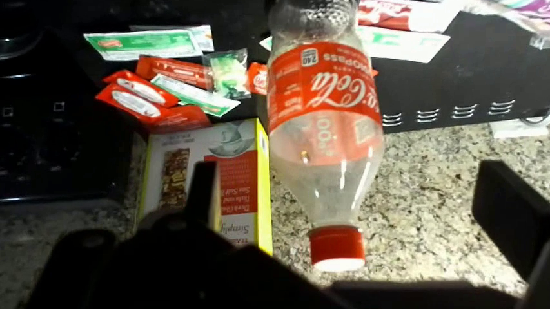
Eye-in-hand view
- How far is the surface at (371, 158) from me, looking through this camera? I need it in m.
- Estimated at 0.274 m.
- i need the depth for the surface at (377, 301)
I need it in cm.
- It's 9.3 cm away.
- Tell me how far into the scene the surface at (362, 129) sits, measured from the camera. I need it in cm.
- It's roughly 27.1 cm from the lens.
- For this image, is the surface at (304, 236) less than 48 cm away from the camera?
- No
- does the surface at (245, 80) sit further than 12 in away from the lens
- Yes
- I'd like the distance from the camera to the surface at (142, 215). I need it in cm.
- 51.7 cm.
